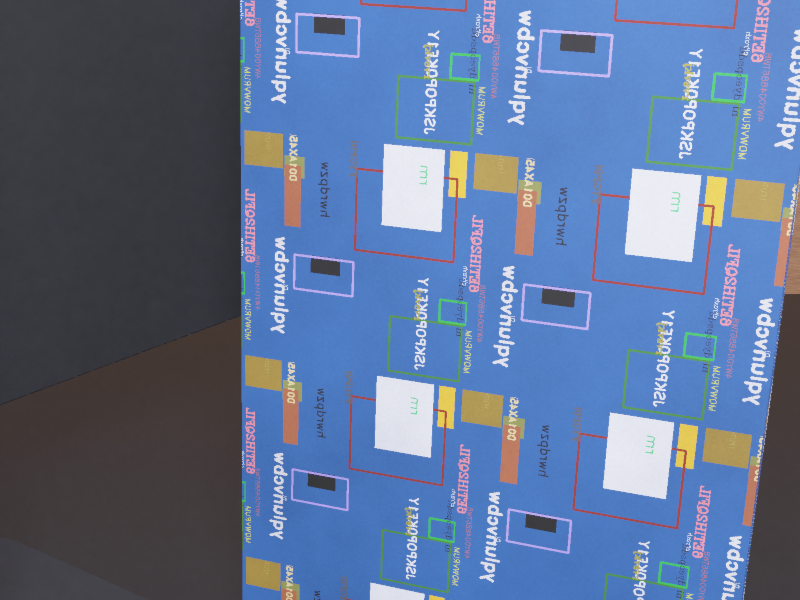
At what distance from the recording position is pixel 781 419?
2.558ft

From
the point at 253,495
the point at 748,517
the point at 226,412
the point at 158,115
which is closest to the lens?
the point at 748,517

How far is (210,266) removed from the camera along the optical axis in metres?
0.560

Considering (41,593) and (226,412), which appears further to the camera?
(226,412)

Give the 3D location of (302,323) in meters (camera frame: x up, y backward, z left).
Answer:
(-0.008, -0.446, 0.034)

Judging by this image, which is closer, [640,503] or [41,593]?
[640,503]

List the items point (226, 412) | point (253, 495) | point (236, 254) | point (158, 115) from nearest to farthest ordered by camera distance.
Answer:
point (253, 495) → point (158, 115) → point (236, 254) → point (226, 412)

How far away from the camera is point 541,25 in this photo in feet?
1.276

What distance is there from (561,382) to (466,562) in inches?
3.12

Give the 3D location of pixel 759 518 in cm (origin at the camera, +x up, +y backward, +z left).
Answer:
(-11.3, -65.2, -18.6)

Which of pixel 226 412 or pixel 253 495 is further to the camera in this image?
pixel 226 412

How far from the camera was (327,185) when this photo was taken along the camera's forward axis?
428 mm

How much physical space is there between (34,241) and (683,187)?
24.1 centimetres

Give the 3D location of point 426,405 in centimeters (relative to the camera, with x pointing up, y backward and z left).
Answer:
(-3.7, -43.9, -0.9)

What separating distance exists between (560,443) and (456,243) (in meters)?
0.077

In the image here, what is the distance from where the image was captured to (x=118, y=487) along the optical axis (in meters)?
0.660

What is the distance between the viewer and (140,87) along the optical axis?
0.503 metres

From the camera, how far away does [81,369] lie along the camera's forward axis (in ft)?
1.663

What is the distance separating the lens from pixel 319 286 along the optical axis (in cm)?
43.9

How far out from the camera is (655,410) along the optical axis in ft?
1.351

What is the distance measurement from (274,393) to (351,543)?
0.063m

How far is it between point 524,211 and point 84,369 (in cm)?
20.4

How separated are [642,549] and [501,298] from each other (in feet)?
0.323
